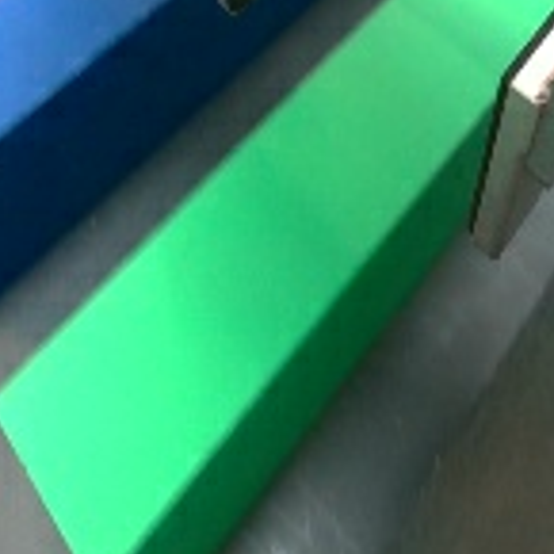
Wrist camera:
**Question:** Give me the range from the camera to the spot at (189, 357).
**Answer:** Its depth is about 12.1 centimetres.

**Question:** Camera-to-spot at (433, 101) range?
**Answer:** Its depth is about 14.1 centimetres.

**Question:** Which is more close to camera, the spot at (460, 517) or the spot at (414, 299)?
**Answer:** The closer one is the spot at (460, 517).

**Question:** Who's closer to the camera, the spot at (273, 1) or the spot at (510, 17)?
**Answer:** It looks like the spot at (510, 17) is nearer.

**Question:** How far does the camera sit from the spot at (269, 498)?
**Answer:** 14.5 centimetres or so.

